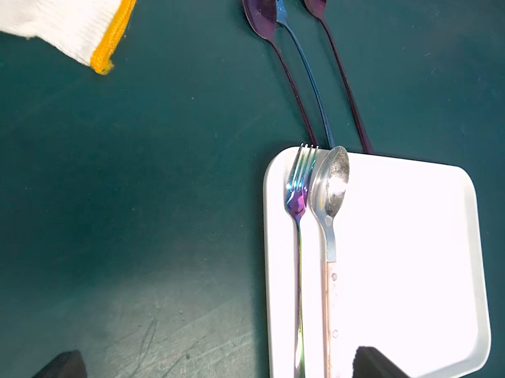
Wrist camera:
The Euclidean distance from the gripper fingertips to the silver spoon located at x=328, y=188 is 18.1 centimetres.
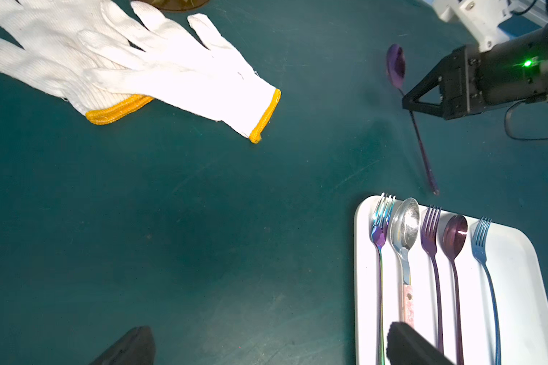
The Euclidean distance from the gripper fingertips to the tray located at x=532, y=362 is 42.0 centimetres.
